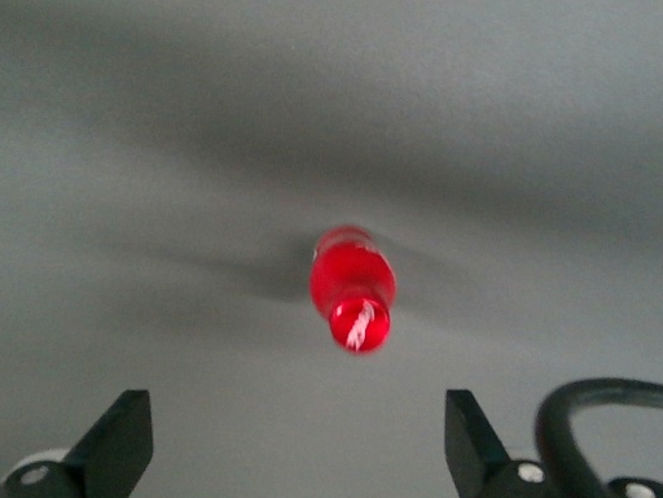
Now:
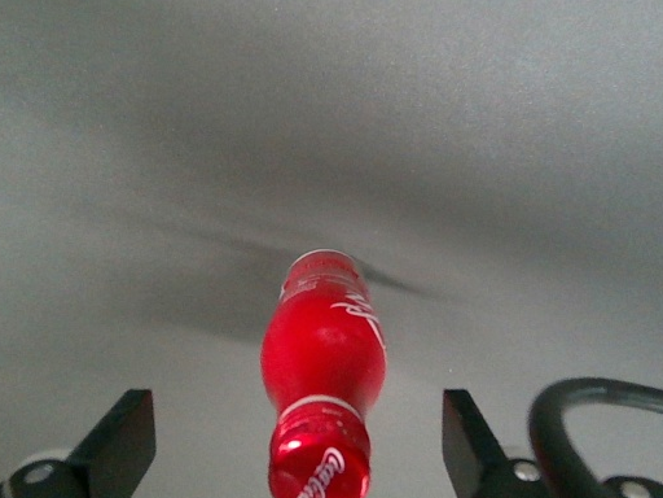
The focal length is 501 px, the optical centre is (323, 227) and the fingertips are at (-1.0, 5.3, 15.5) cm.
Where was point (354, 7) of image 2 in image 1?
[352, 40]
